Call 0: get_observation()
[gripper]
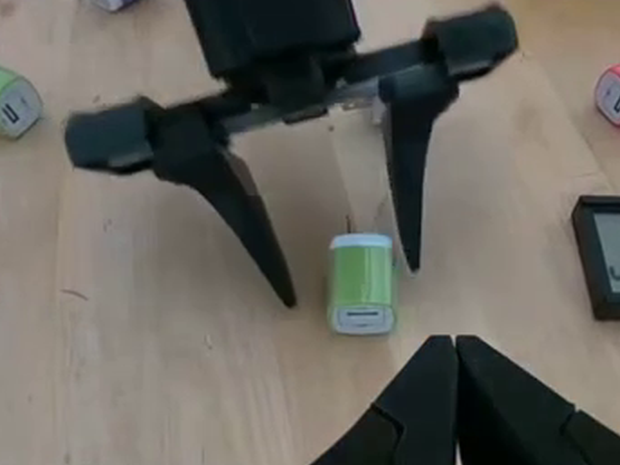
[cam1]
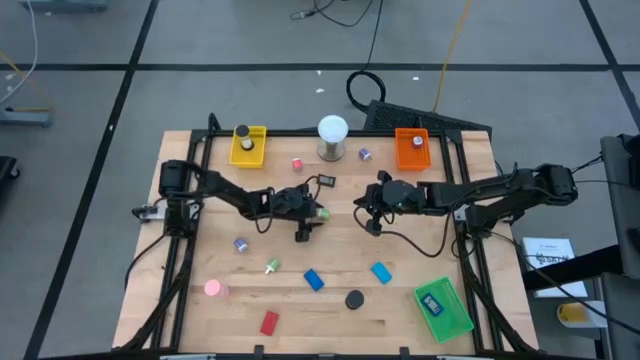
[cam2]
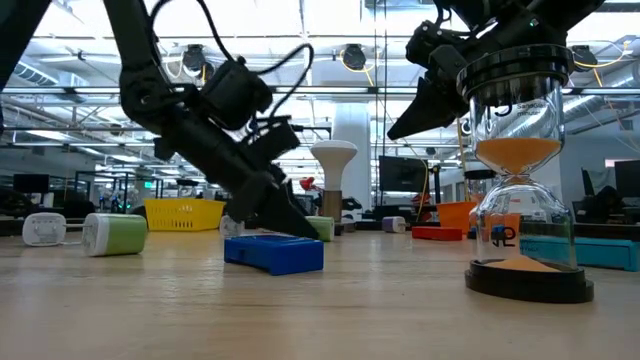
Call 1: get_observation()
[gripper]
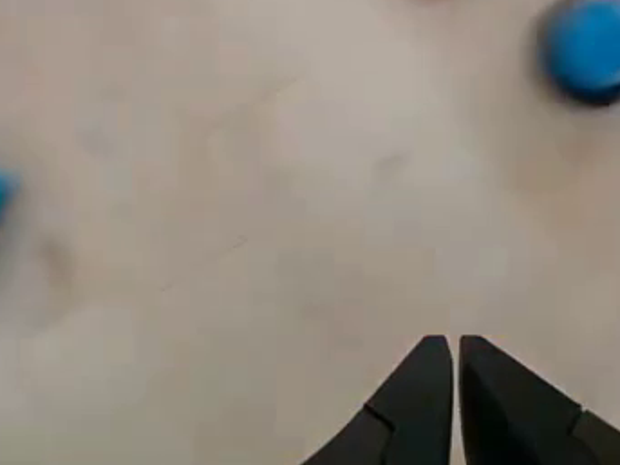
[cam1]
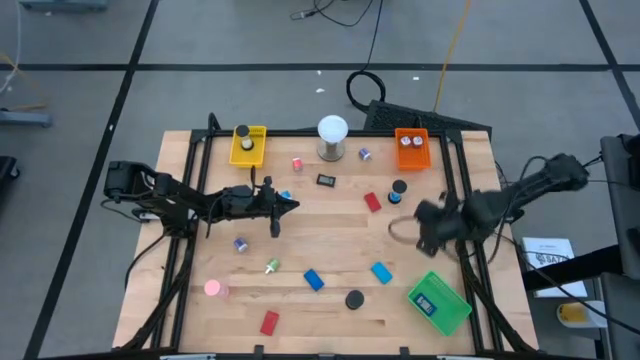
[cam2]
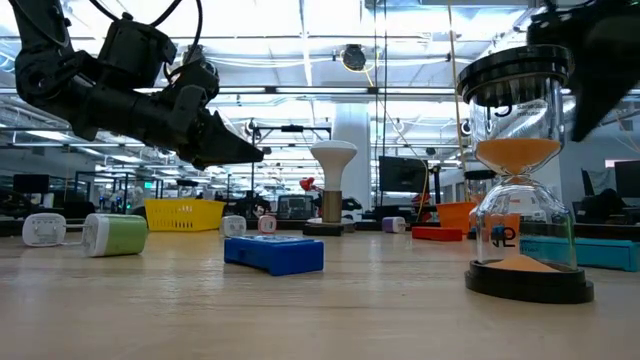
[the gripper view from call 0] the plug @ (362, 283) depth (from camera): 23.7 cm
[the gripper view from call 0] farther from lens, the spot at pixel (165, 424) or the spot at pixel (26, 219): The spot at pixel (26, 219)
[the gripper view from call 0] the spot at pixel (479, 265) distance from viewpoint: 27.3 cm
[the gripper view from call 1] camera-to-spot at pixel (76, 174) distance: 23.4 cm
